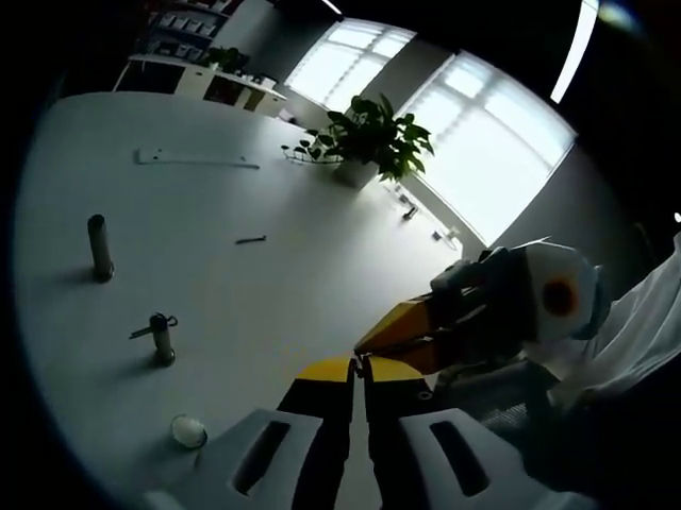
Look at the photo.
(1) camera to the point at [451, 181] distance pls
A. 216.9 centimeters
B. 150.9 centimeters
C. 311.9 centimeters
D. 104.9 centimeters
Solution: A. 216.9 centimeters
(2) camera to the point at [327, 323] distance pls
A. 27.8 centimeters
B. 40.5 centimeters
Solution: A. 27.8 centimeters
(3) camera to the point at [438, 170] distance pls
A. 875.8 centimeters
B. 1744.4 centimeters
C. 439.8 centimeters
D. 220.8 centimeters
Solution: D. 220.8 centimeters
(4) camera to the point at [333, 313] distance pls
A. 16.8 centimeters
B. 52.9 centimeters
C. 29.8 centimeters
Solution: C. 29.8 centimeters
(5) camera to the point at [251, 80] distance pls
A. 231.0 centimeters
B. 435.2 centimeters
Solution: A. 231.0 centimeters
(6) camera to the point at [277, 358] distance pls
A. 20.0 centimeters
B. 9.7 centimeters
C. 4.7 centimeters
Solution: A. 20.0 centimeters
